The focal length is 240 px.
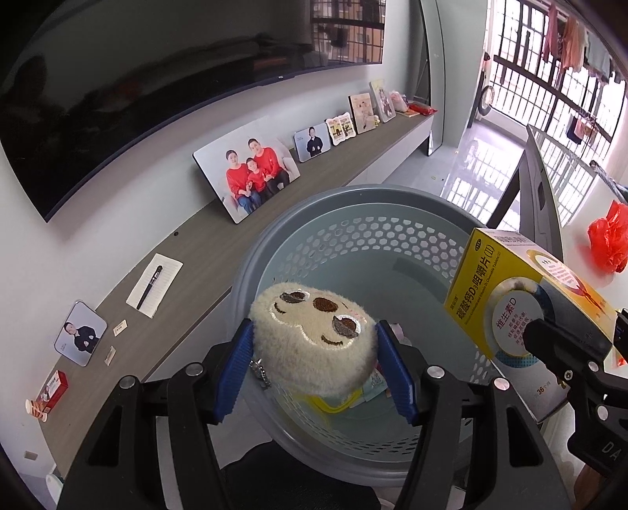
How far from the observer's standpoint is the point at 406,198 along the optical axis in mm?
236

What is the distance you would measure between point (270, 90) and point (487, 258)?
81.8 cm

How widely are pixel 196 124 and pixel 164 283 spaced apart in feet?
1.460

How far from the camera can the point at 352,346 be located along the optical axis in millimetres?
100

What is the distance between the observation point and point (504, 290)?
0.326 feet

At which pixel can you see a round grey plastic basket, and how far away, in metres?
(355, 251), 0.292 metres

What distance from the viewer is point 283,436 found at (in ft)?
0.361

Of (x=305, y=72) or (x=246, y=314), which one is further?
(x=305, y=72)

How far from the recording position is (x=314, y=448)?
0.107 meters

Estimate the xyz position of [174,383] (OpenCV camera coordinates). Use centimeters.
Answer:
(-4.6, 4.0, 6.3)

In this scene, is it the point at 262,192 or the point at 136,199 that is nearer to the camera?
the point at 136,199

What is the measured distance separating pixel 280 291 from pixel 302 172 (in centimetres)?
76.4

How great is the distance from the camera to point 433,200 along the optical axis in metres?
0.224

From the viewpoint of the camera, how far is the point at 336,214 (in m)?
0.243

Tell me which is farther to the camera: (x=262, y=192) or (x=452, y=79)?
(x=452, y=79)

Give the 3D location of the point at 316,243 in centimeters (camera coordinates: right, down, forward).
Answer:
(0.2, -2.0, 25.4)

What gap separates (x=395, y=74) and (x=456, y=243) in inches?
62.68

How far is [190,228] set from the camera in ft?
2.169
